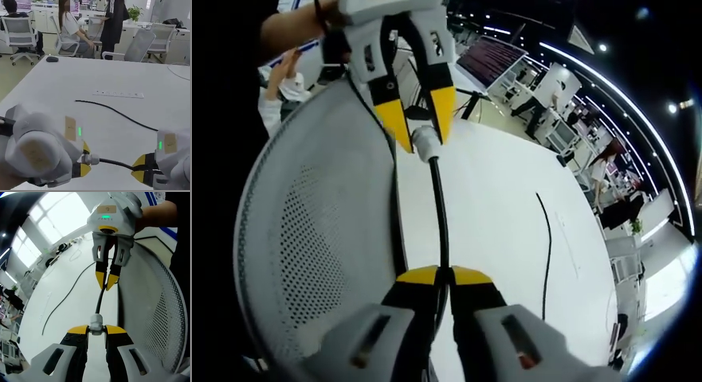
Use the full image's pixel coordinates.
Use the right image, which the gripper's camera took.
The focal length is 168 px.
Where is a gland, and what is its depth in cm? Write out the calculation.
Pixel: (422, 143)
Endpoints: (417, 148), (437, 137)
Apparent size = sqrt((437 - 417)^2 + (148 - 137)^2) = 23 px
Real size: about 1.8 cm
Distance = focal length * real size / apparent size = 168 * 1.8 / 23 = 13.1 cm
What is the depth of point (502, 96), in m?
4.205
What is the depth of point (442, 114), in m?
0.121
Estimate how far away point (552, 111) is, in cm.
295.3
